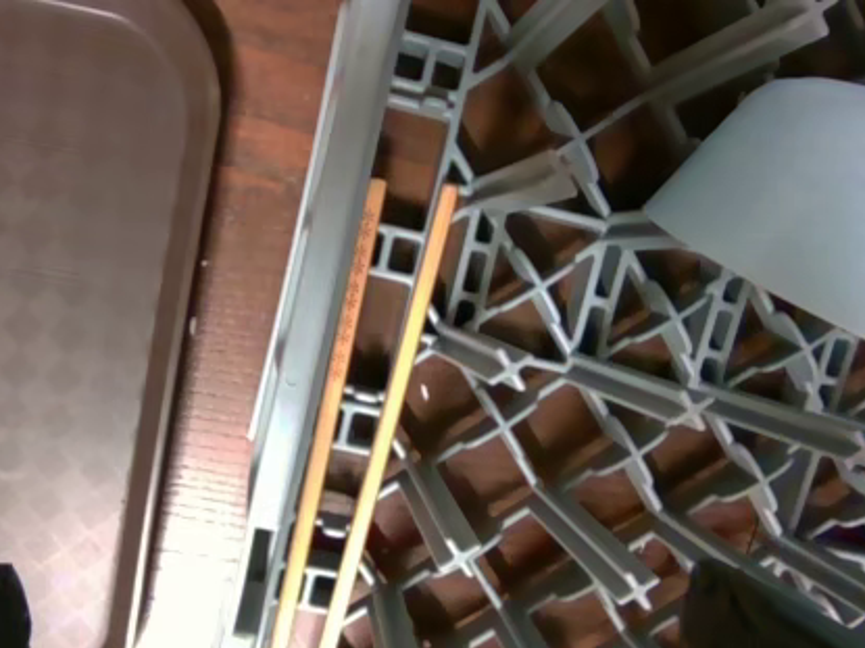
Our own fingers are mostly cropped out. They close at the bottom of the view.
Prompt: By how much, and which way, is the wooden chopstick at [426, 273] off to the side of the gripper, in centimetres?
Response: Roughly 3.0cm right for the wooden chopstick at [426, 273].

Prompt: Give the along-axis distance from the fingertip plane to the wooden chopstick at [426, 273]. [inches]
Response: Something like 6.5in.

